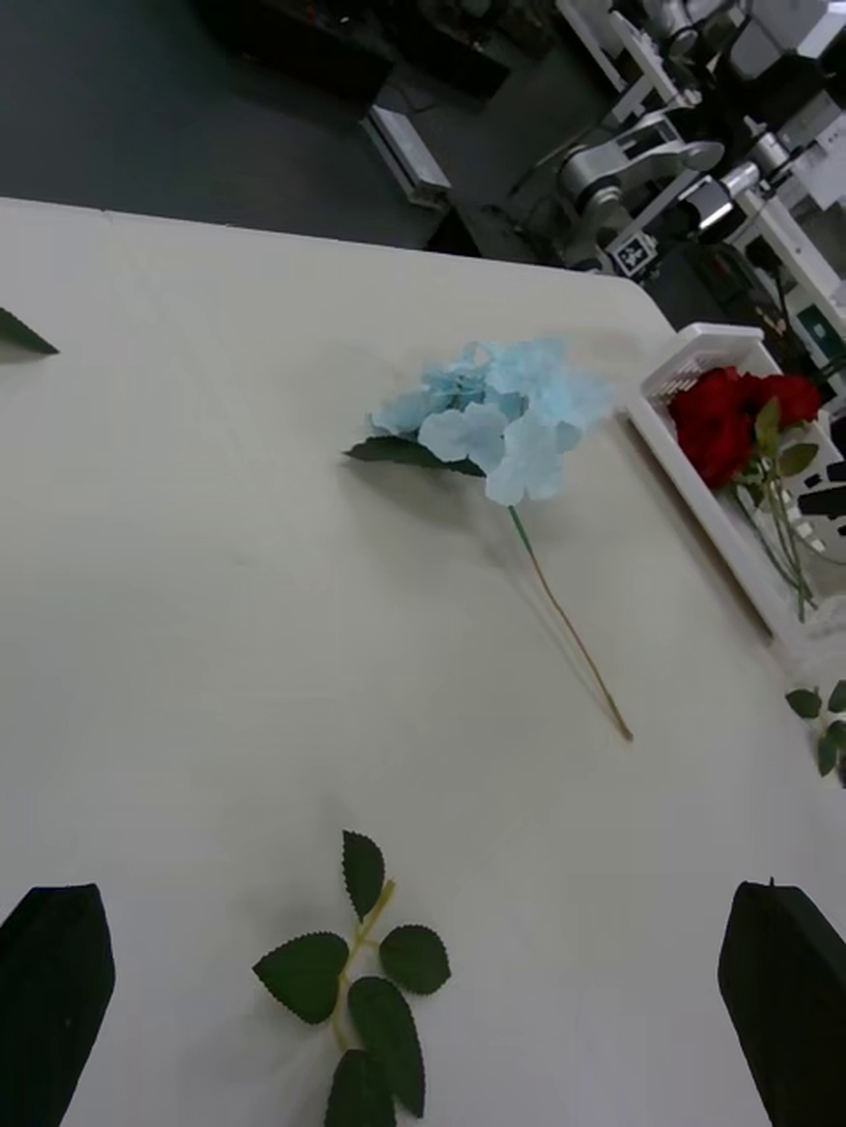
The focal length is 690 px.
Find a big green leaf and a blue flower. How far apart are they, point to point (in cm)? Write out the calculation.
Big green leaf: at (379, 1015), depth ≈ 29.6 cm
Blue flower: at (480, 432), depth ≈ 44.2 cm
Gap across the image ≈ 28.6 cm
Depth gap = 44.2 - 29.6 = 14.6 cm
Distance = sqrt(gap across the image^2 + depth gap^2) = sqrt(28.6^2 + 14.6^2) = 32.1 cm
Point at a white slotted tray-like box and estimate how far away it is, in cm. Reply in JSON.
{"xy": [647, 405], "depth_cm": 75.0}
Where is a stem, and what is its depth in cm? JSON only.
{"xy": [617, 717], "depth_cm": 51.5}
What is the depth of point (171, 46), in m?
2.054
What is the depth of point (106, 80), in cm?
178.8
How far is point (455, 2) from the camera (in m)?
3.339
